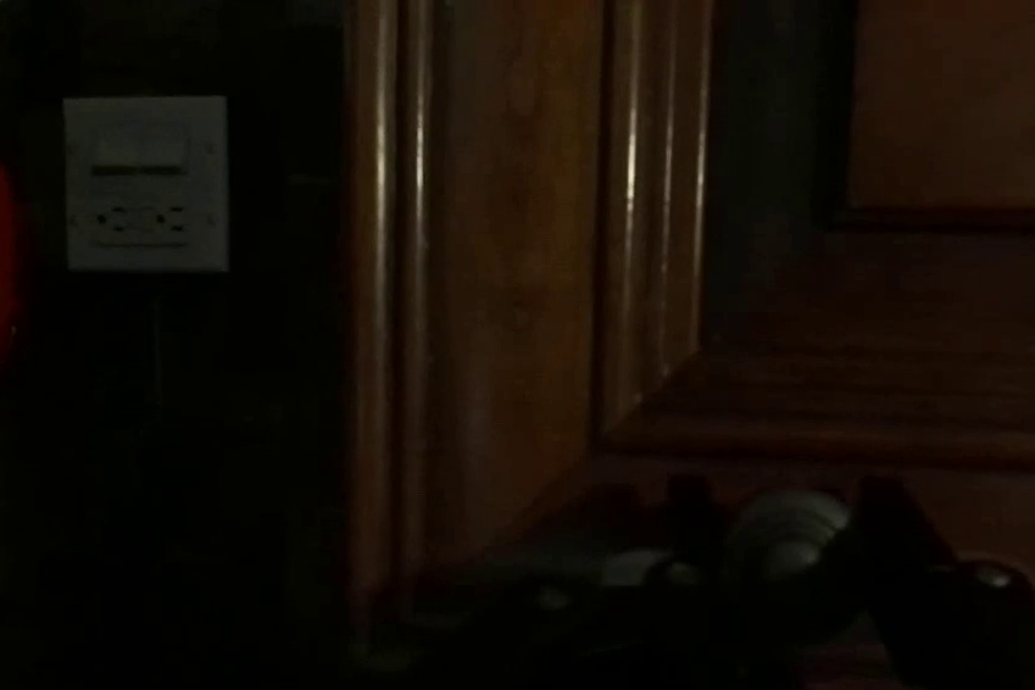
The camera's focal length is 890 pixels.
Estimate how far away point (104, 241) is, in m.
0.597
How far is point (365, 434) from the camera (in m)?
0.187
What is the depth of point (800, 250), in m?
0.178
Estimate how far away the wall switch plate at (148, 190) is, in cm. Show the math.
Physical size ≈ 11.2 cm
Edges: (146, 98), (146, 271)
Size in pixels = 271 - 98 = 173 px
Distance = focal length · physical size / size in pixels = 890 · 11.2 / 173 = 57.6 cm
